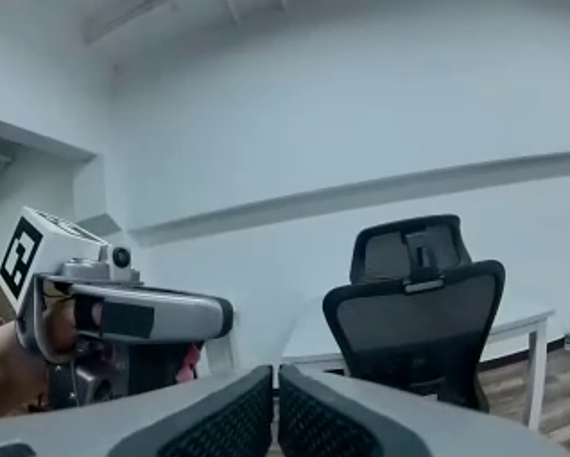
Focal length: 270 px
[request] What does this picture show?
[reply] A wide-angle view from a gripper shows its dark jaws, another hand-held device on the left, and an office chair by a white table.
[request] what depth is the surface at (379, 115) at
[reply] 1.68 meters
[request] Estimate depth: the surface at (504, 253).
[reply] 1.58 meters
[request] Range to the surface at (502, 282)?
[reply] 0.63 meters
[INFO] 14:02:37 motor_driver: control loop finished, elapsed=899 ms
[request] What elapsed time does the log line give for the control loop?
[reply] The log line gives an elapsed time of 899 ms.
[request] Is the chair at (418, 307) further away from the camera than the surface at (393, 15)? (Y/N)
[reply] N
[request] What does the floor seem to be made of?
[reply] Wood or wood-look planks
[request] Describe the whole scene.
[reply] This is a plain indoor room with pale walls and a ledge running along them. A black mesh chair stands by a white table on the right, while a hand on the left holds a grey device with a black-and-white marker block on it. The dark textured jaws of a gripper come up from the bottom edge.
